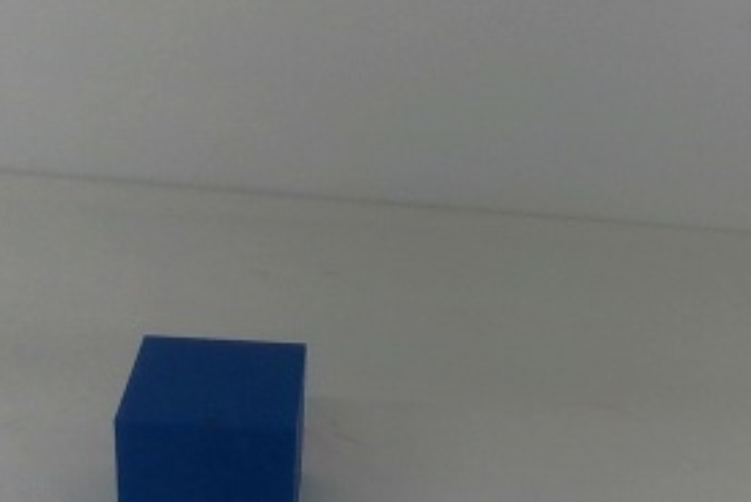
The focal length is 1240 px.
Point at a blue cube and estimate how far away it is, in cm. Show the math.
Pixel: (212, 453)
Opposite edges: (117, 445), (301, 454)
Size in pixels = sqrt((301 - 117)^2 + (454 - 445)^2) = 184 px
True size ≈ 5.3 cm
Distance = focal length * true size / size in pixels = 1240 * 5.3 / 184 = 35.7 cm
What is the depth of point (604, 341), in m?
0.550
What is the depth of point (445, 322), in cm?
54.9
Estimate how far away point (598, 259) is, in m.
0.630
